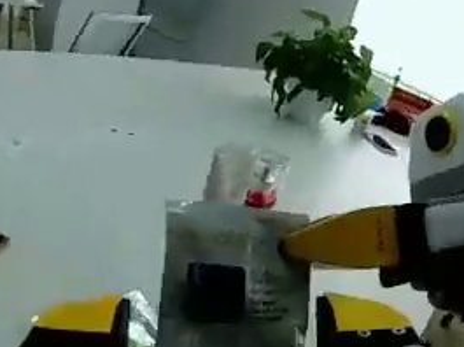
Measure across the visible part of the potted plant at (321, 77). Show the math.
Real size ≈ 32.9 cm
Edges: (287, 31), (350, 117)
Apparent size = √((350 − 287)² + (117 − 31)²) = 107 px
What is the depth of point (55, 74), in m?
0.918
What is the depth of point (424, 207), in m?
0.146
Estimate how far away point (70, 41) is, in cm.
277.0
